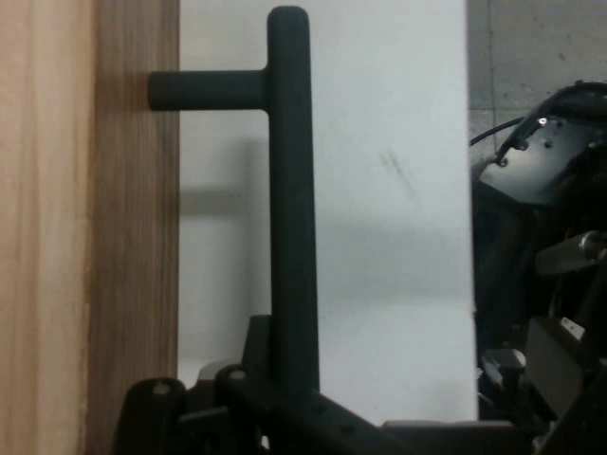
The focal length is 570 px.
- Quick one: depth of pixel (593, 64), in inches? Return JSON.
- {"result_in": 34.5}
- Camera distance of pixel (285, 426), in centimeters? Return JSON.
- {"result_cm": 10.9}
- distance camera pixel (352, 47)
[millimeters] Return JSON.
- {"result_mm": 277}
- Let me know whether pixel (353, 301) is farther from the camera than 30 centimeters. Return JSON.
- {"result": false}
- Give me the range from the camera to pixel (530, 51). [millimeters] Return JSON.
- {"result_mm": 880}
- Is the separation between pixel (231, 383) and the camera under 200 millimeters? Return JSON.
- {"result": true}
